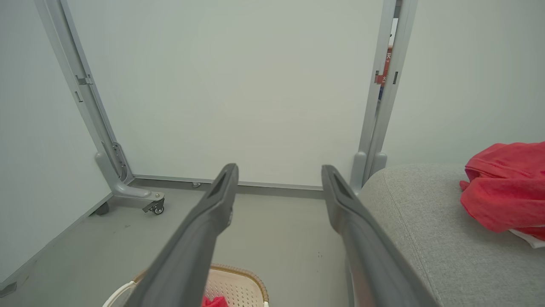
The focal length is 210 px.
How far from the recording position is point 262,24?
58.2 cm

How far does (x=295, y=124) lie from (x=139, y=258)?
2.158ft

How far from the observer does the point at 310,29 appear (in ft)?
1.877

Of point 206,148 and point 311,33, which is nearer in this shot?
point 311,33

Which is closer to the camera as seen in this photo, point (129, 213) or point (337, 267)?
point (337, 267)

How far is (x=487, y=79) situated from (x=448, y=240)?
57.0 centimetres

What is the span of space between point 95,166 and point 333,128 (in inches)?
33.23

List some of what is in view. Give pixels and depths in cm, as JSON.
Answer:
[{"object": "seat", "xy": [425, 221], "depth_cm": 30.7}, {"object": "garment", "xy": [506, 191], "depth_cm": 23.1}]

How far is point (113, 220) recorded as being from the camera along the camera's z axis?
2.587 ft

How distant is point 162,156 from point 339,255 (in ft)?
2.458

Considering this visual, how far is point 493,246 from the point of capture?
0.803 feet

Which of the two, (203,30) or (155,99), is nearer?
(203,30)

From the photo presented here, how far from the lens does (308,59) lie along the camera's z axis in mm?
608

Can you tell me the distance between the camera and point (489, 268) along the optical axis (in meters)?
0.226

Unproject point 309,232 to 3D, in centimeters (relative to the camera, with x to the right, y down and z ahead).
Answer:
(12.5, 26.6, 70.9)

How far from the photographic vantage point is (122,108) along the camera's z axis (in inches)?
30.23

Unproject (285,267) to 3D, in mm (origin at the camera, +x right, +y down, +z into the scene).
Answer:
(39, 328, 604)

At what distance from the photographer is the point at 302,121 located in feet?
2.293
